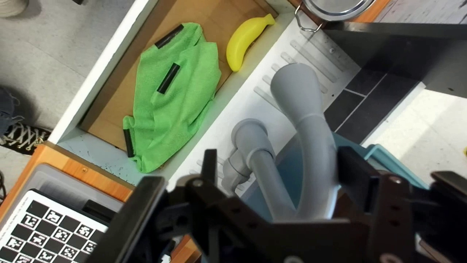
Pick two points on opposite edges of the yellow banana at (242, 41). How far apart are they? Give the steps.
Real size ≈ 8.5 cm
Edge pixels: (227, 62), (263, 16)
Size in the image = √((263 − 227)² + (62 − 16)²) = 58 px
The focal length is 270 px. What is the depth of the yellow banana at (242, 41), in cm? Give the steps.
Depth = focal length × real size / size in the image = 270 × 8.5 / 58 = 39.6 cm
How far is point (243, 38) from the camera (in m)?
0.405
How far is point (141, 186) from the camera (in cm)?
11.4
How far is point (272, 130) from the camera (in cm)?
37.8
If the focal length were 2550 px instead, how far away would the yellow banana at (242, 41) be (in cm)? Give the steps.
Depth = focal length × real size / size in the image = 2550 × 8.5 / 58 = 373.7 cm
